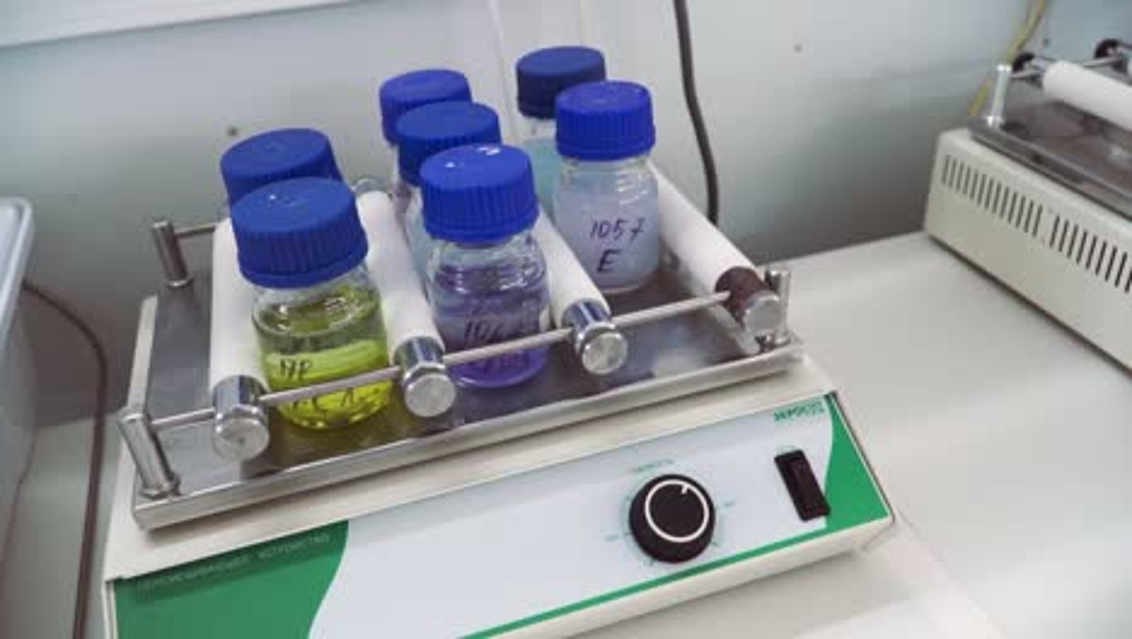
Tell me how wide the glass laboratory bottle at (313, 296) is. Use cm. ~5.1 centimeters.
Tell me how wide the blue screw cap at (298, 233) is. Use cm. ~4.9 centimeters.
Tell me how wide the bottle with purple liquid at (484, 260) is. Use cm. ~4.9 centimeters.
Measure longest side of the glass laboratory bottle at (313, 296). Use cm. ~10.5 centimeters.
